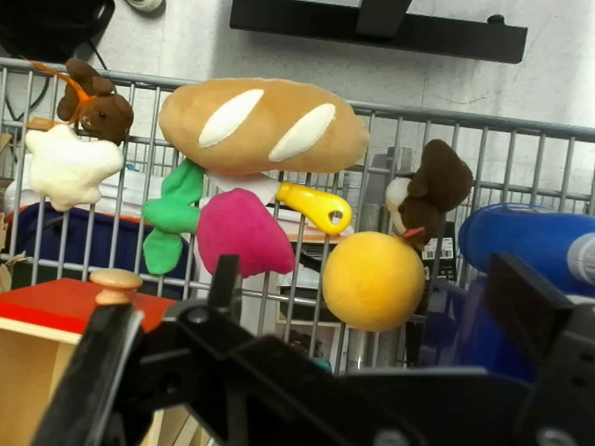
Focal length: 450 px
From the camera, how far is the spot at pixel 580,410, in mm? 78 millimeters
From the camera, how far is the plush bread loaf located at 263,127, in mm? 280 millimeters
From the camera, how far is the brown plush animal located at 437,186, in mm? 294 millimeters
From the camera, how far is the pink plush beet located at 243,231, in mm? 298 millimeters
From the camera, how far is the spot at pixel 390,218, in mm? 324 millimeters
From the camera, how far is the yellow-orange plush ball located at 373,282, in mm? 283 millimeters
